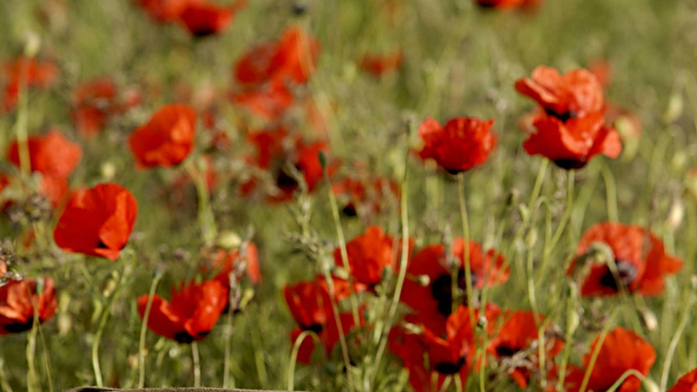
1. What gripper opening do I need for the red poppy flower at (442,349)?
2.0in
